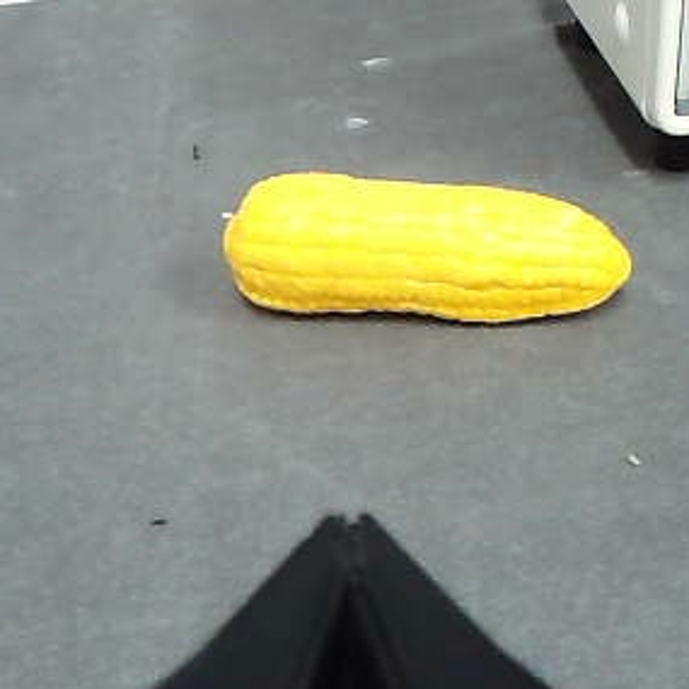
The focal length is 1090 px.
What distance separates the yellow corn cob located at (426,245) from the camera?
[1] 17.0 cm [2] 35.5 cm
2
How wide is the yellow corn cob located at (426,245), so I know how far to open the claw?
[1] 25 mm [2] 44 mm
2
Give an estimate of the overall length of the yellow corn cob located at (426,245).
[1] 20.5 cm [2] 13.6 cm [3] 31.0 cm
2
